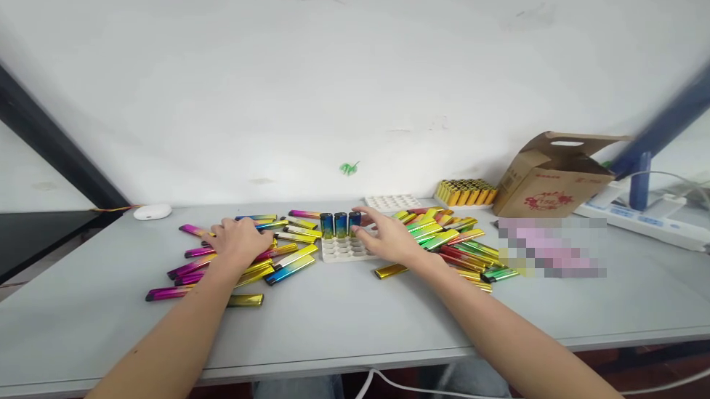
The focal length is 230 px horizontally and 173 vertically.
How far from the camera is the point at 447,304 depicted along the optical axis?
26.7 cm

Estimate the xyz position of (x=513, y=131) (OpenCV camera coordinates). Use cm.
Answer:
(32.9, -18.7, 50.7)

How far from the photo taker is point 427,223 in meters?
0.445

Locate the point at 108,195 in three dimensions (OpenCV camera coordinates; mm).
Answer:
(-534, -11, 493)

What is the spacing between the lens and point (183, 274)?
1.072 feet

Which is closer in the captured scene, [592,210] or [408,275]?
[408,275]

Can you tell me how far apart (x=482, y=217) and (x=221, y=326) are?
51.9 cm

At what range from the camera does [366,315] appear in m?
0.281

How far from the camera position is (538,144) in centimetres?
46.1

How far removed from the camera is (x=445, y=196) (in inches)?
21.04

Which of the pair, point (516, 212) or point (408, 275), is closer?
point (408, 275)

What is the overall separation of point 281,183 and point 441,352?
0.472 metres

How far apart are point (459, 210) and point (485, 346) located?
0.351m

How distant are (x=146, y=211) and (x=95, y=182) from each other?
0.146m

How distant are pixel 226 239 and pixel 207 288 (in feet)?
0.340

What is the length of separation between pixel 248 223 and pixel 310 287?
169mm

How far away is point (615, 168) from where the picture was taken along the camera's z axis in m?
0.575

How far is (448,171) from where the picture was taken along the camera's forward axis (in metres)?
0.557

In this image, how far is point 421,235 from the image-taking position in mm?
418

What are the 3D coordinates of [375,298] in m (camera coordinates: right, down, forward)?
(0.028, 0.180, 0.303)
